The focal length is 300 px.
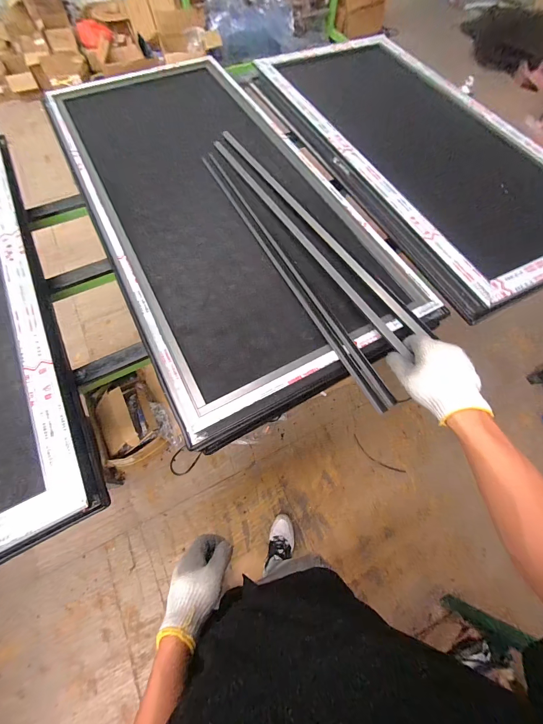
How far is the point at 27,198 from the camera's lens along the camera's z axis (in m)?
1.995

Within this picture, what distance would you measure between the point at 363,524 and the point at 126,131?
1737 mm

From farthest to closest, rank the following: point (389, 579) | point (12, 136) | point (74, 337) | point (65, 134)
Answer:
point (12, 136)
point (74, 337)
point (389, 579)
point (65, 134)

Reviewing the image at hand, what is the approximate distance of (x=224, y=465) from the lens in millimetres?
1457

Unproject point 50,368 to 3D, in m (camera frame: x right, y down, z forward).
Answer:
(-0.405, 0.013, 0.545)

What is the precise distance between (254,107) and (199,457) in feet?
4.505

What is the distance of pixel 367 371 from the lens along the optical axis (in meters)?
0.518

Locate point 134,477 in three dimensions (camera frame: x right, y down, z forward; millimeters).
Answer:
(-647, 548, 1407)

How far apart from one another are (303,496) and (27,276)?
1340 mm

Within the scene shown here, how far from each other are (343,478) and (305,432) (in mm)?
287

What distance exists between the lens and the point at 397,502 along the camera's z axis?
4.728 feet

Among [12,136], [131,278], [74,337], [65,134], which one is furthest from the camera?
[12,136]

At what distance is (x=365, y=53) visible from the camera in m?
1.084

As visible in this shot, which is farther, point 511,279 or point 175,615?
point 511,279

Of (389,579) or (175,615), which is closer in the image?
(175,615)

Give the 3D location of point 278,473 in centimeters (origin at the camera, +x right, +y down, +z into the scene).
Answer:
(3.2, 54.4, 144.7)

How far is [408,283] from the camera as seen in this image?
0.619m

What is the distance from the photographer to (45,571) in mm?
1236

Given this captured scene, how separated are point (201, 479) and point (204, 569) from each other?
101.3cm

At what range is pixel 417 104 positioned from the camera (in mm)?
1041

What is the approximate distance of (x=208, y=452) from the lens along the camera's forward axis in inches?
20.84

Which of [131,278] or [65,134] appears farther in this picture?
[65,134]

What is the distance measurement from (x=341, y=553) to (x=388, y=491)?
0.365 meters
